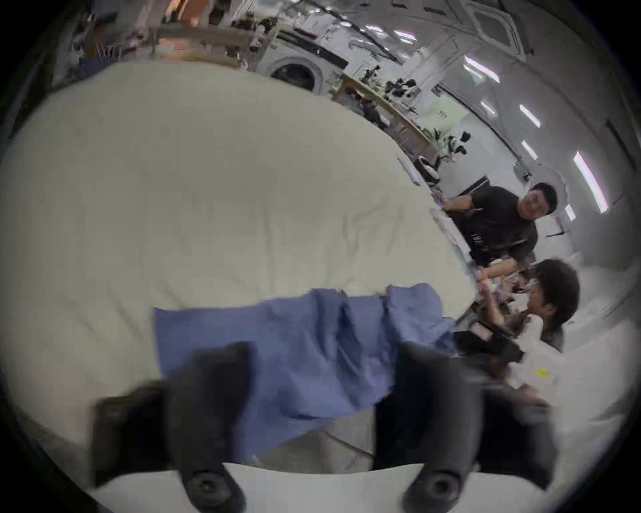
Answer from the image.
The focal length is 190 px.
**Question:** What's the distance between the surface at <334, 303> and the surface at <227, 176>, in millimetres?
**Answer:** 230 mm.

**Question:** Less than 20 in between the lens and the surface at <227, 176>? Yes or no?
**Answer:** Yes.

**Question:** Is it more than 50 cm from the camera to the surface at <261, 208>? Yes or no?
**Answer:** No.

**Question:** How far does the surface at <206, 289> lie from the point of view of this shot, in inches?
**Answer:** 6.6 in.

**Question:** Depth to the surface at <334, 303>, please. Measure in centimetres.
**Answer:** 21.7 cm.

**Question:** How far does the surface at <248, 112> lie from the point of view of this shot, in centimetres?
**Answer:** 35.3 cm.

